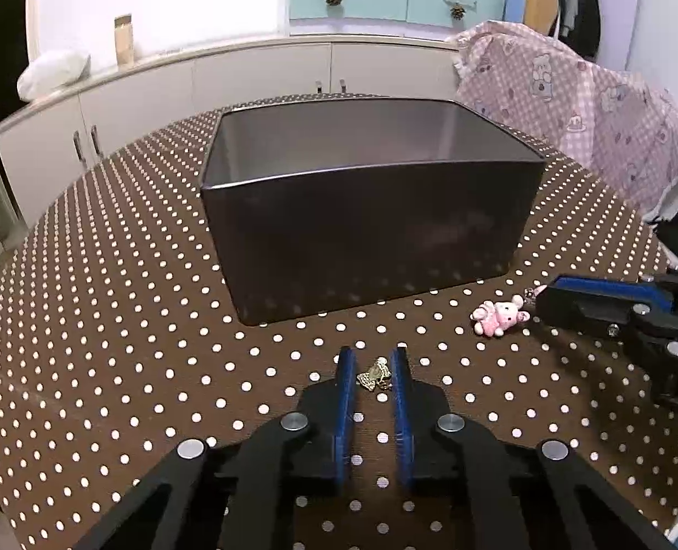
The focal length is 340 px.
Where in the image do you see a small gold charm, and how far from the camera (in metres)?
(375,374), 0.125 metres

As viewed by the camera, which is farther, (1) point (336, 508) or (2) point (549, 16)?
(2) point (549, 16)

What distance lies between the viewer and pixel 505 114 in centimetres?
82.9

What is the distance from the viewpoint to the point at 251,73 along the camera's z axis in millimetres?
787

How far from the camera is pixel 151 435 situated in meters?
0.103

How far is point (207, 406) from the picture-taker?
4.53 inches

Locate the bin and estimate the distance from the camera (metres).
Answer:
(371, 221), 0.122 metres

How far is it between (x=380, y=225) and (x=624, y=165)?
3.332ft

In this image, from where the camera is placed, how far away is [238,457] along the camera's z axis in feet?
0.225

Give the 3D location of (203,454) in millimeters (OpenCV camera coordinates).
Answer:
(-32, 40, 65)

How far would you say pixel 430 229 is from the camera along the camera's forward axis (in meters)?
0.132

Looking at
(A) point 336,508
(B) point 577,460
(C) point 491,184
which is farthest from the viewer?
(C) point 491,184

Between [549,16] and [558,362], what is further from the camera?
[549,16]

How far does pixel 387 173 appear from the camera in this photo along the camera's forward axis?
109mm

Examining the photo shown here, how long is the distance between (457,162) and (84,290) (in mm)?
204

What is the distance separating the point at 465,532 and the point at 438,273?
11.9cm

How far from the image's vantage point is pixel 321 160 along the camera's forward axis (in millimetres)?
197

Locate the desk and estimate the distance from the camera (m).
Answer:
(124, 320), 0.143 m

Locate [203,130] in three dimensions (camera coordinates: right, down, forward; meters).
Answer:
(-0.155, -0.161, 0.335)

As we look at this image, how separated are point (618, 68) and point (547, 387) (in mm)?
1534
